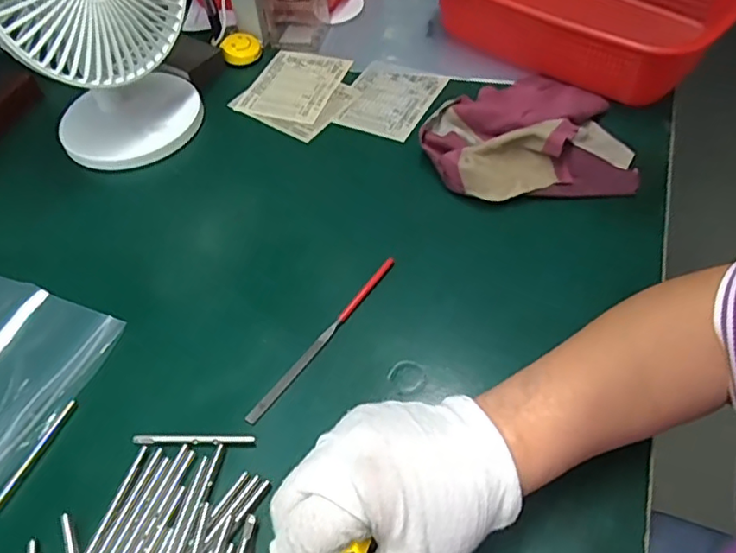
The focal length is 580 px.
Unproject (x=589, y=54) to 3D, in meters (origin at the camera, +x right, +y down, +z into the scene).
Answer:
(0.197, -0.197, 0.517)

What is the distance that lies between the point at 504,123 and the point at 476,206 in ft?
0.28

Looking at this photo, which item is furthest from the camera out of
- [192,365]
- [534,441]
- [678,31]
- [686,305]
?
[678,31]

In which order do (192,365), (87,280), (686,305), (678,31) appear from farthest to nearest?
(678,31) → (87,280) → (192,365) → (686,305)

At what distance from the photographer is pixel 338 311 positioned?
1.406ft

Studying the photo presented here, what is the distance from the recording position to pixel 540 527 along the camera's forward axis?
1.058 ft

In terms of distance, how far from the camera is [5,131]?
578mm

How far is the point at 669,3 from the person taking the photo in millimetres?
614

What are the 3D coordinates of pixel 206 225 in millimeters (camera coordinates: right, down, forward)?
(-137, -43, 490)

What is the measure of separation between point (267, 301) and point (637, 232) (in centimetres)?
29.4

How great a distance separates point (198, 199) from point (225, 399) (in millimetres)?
201

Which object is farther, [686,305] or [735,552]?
[686,305]

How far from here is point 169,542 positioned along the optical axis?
1.075ft

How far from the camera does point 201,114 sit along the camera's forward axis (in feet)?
1.91

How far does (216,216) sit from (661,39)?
518 millimetres

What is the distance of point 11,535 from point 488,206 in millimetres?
395

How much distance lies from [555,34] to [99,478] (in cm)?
50.5

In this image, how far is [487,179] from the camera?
472 millimetres

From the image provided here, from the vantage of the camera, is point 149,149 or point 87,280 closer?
point 87,280

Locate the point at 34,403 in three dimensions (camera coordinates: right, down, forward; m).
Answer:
(-0.225, 0.086, 0.391)

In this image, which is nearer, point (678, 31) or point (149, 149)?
point (149, 149)

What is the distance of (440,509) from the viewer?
248 millimetres

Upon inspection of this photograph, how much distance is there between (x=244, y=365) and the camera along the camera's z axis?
40.6 cm
